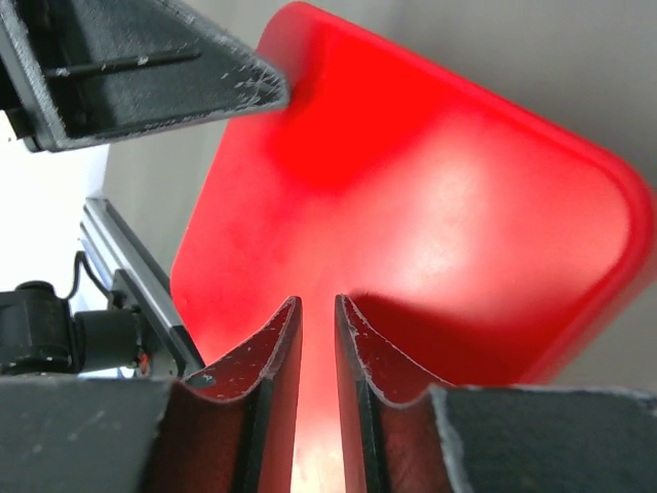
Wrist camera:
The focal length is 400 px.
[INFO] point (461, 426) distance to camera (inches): 1.2
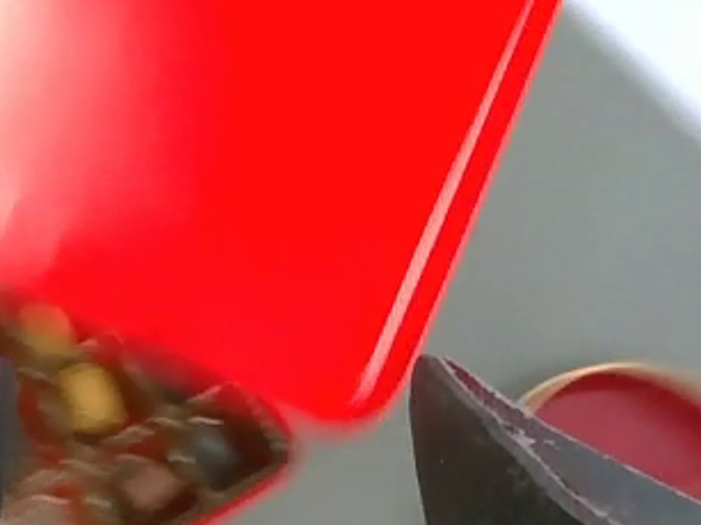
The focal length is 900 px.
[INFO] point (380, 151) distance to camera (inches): 9.5
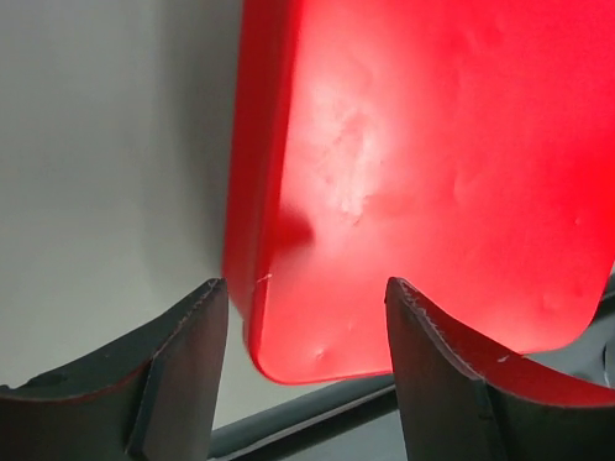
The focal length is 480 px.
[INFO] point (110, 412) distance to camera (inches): 2.5
